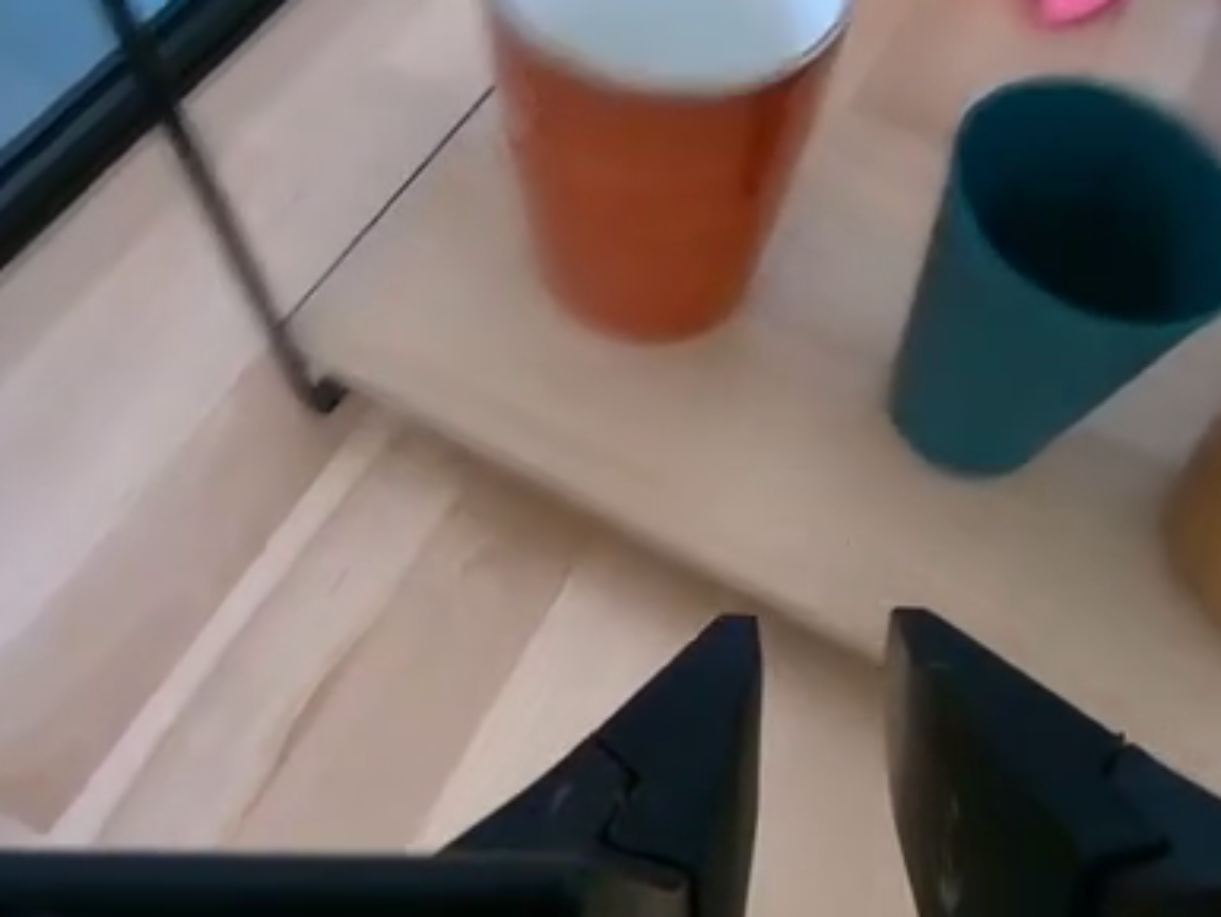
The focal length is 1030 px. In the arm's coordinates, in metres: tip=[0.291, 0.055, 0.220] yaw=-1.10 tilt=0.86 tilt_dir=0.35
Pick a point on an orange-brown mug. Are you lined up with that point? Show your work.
Orange-brown mug: pixel (661, 112)
Where the gripper would land, going straight down: (665, 912)
Error right in the image ≈ -0.019 m
Error up in the image ≈ 0.158 m
Image right, in the arm's axes = (cos(yaw), sin(yaw)) = (cos(-1.10), sin(-1.10)) = (0.454, -0.891)
Image up, in the arm's axes = (-sin(yaw), cos(yaw)) = (0.891, 0.454)
Move = error right × image right + error up × image up = -0.019 × (0.454, -0.891) + 0.158 × (0.891, 0.454) = (0.132, 0.089) m
Target = tip + move = (0.291, 0.055) + (0.132, 0.089) = (0.423, 0.144) m
Length of the move = √(0.132² + 0.089²) = 0.159 m
Lined up (within 0.02 m)? 0.159 ≥ 0.02, so no
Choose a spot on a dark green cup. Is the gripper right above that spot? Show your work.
Dark green cup: pixel (1073, 271)
Where the gripper would land, going straight down: (665, 912)
Error right in the image ≈ 0.114 m
Error up in the image ≈ 0.176 m
Image right, in the arm's axes = (cos(yaw), sin(yaw)) = (cos(-1.10), sin(-1.10)) = (0.454, -0.891)
Image up, in the arm's axes = (-sin(yaw), cos(yaw)) = (0.891, 0.454)
Move = error right × image right + error up × image up = 0.114 × (0.454, -0.891) + 0.176 × (0.891, 0.454) = (0.209, -0.022) m
Target = tip + move = (0.291, 0.055) + (0.209, -0.022) = (0.500, 0.033) m
Length of the move = √(0.209² + (-0.022)²) = 0.210 m
Lined up (within 0.02 m)? 0.210 ≥ 0.02, so no
